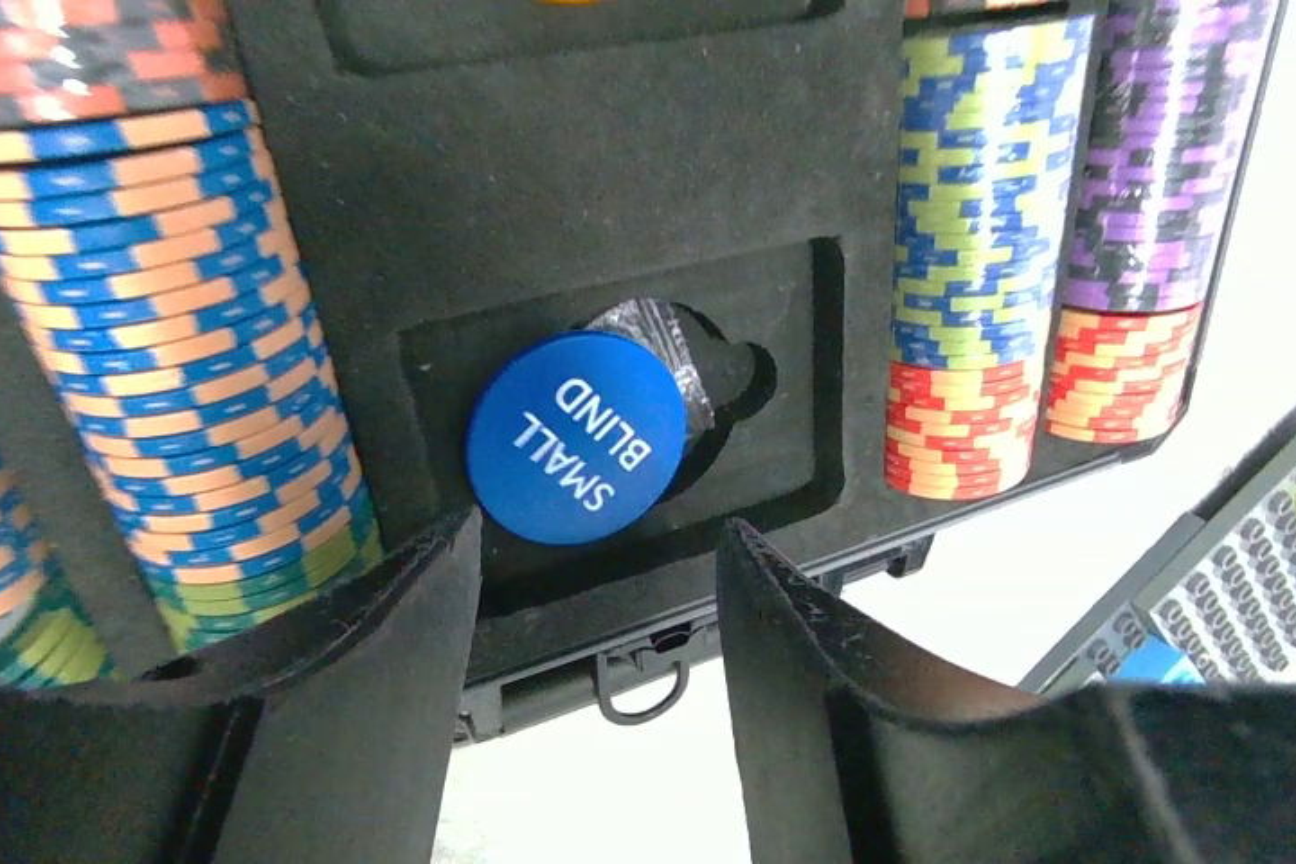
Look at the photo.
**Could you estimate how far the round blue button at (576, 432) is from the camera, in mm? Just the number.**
163

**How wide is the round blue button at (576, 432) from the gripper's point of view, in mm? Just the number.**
49

